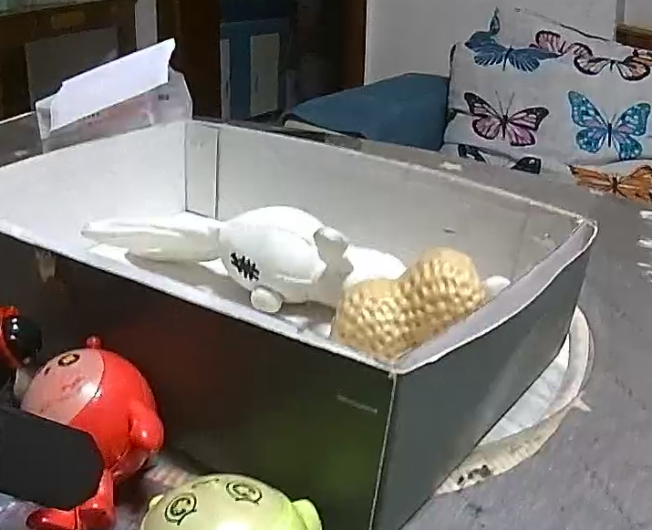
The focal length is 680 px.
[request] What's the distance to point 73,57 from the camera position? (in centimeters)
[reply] Roughly 277.8 cm
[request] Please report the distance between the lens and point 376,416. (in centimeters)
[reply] Roughly 18.3 cm
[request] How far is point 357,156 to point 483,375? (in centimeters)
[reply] Roughly 19.3 cm
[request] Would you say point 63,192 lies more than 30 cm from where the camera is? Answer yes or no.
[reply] Yes
